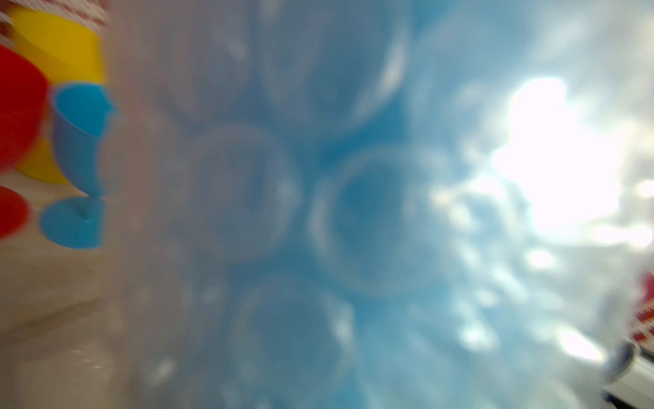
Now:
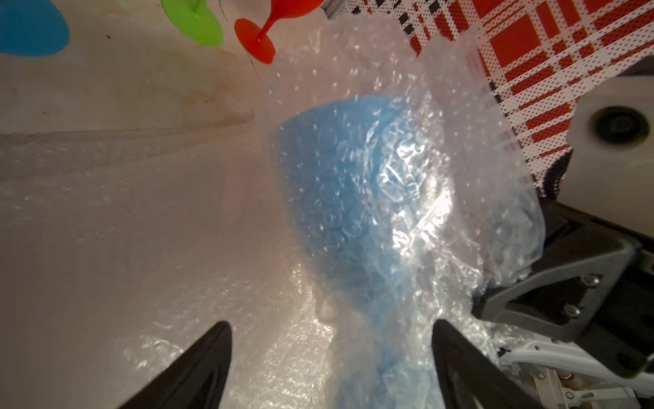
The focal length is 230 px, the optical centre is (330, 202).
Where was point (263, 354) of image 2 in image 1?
out of view
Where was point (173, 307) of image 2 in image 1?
out of view
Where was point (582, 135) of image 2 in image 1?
moved
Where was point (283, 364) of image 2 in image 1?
out of view
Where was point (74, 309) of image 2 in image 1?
out of view
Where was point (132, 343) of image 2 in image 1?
out of view
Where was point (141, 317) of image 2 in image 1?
out of view
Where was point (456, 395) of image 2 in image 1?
on the gripper
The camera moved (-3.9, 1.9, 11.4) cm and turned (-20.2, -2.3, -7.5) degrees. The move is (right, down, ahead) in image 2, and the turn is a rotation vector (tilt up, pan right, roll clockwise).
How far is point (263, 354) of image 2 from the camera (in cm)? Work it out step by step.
Match in image 1: out of view, so can't triangulate
Estimated depth ≈ 22.9 cm
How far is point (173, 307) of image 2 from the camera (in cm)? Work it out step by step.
Match in image 1: out of view, so can't triangulate
Estimated depth ≈ 19.0 cm
